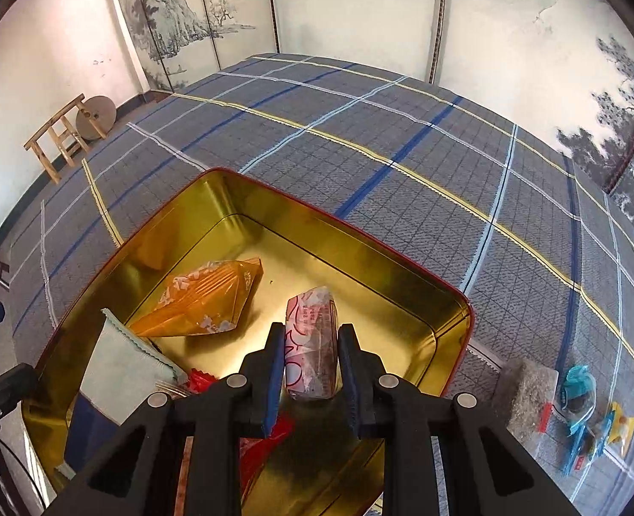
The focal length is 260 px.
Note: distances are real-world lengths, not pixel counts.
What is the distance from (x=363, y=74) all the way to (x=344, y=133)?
226mm

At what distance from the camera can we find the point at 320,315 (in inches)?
4.49

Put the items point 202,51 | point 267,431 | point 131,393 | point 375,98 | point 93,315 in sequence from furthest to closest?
point 202,51 > point 375,98 > point 93,315 > point 131,393 > point 267,431

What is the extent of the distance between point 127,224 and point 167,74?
1582 mm

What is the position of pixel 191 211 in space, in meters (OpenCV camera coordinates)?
(-0.083, -0.031, 0.159)

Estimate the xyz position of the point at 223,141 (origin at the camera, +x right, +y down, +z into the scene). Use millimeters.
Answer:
(-103, -130, 259)

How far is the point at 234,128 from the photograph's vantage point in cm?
27.3

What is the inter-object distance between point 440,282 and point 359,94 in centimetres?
31.7

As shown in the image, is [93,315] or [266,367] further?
[93,315]

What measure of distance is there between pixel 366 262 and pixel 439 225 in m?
0.09

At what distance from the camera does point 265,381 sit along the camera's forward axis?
0.08 meters

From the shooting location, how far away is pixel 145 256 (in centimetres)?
14.2

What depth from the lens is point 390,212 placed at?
192mm

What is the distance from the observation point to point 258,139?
10.09 inches

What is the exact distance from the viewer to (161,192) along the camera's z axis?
0.721 ft

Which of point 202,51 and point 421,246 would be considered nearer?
point 421,246

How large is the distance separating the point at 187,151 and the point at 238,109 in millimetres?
101

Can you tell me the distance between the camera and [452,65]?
40.8 cm

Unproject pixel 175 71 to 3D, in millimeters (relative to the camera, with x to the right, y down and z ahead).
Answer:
(-797, -1078, 1062)

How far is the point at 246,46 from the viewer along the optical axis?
72.0 cm

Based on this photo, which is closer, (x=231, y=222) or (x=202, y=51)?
(x=231, y=222)

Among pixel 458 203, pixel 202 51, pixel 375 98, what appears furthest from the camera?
pixel 202 51

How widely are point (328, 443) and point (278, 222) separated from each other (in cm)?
13.4
